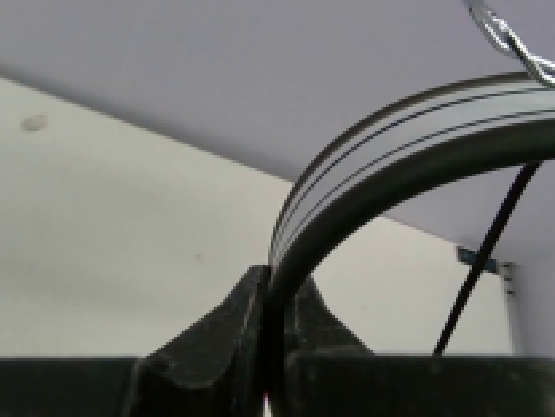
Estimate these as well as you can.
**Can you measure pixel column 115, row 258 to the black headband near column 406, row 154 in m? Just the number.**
0.551

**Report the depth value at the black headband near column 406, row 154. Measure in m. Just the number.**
0.096

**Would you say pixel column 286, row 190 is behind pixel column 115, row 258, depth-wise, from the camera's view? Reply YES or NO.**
YES

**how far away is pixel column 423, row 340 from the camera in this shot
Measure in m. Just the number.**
0.750

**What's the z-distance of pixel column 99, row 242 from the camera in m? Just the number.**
0.595

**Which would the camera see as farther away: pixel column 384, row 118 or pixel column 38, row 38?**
pixel column 38, row 38

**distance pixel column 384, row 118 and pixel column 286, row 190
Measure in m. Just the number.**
0.652

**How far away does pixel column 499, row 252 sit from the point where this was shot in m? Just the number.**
0.909

